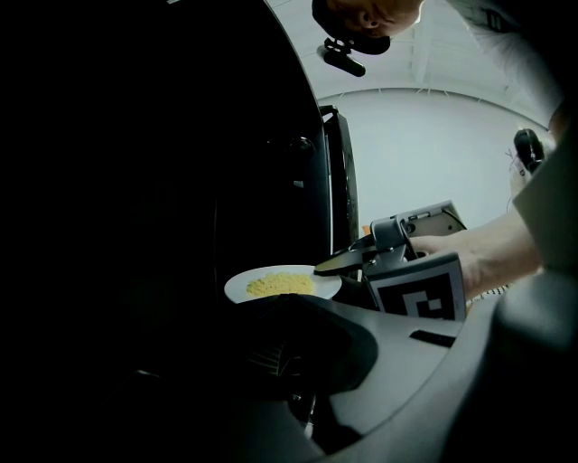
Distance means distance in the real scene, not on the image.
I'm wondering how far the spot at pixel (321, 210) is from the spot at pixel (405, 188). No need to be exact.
about 149 cm

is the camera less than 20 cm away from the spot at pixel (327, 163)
nope

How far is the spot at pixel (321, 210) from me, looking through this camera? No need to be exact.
about 25 cm

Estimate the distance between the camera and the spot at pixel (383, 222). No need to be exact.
about 11 cm

